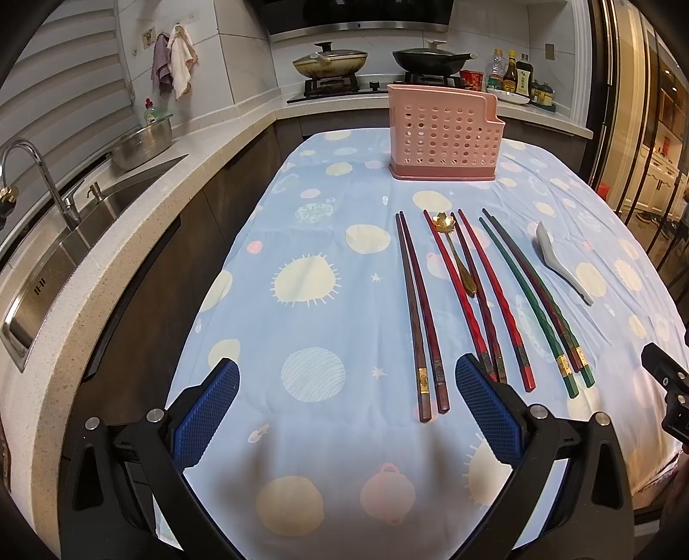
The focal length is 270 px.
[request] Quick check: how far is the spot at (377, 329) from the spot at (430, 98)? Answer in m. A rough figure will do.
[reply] 0.31
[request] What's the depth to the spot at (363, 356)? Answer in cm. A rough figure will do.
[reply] 20
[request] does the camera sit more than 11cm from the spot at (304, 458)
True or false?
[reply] true
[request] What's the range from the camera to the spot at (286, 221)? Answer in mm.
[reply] 328
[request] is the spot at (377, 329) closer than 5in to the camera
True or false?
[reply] false
